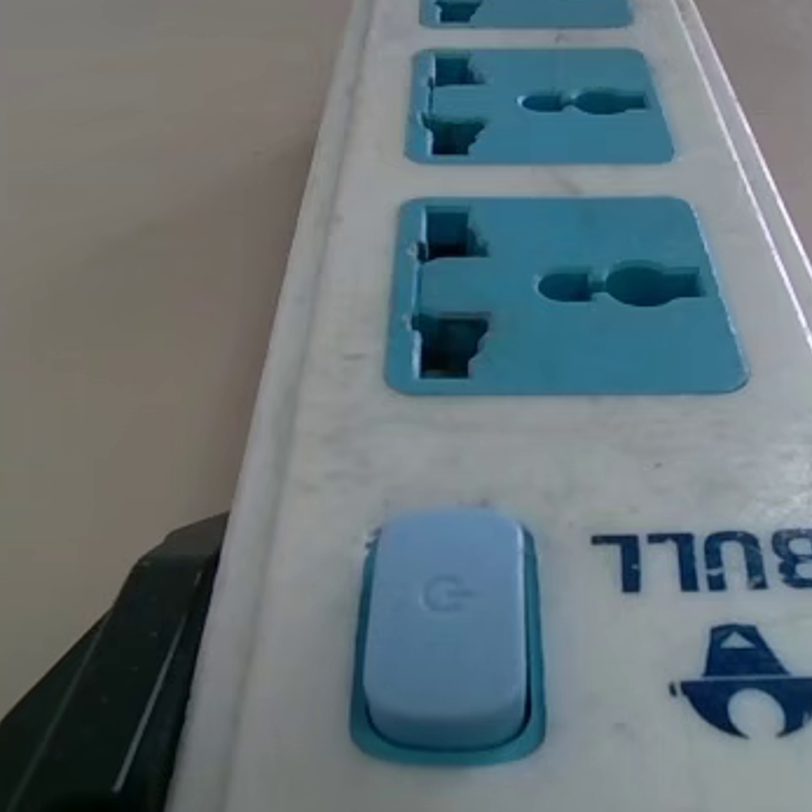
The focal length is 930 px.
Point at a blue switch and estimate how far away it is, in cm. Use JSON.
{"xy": [448, 637], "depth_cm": 6.1}
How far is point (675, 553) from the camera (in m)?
0.069
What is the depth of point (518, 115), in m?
0.118
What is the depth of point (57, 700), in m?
0.066
